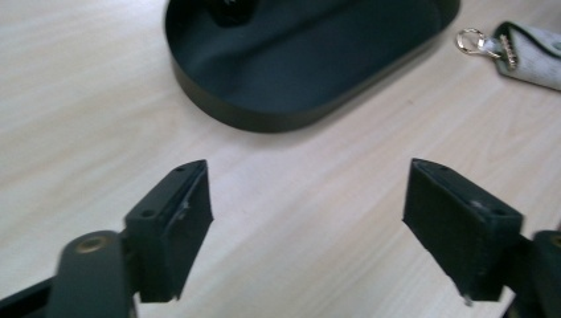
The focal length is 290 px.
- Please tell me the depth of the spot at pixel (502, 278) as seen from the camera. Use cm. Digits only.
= 6.9
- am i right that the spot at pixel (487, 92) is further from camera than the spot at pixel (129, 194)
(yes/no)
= Yes.
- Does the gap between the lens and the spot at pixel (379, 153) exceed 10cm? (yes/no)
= Yes.
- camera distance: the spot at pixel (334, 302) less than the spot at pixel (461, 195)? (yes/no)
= No.
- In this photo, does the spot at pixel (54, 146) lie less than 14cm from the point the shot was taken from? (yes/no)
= No.
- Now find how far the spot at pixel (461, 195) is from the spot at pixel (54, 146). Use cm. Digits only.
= 22.0
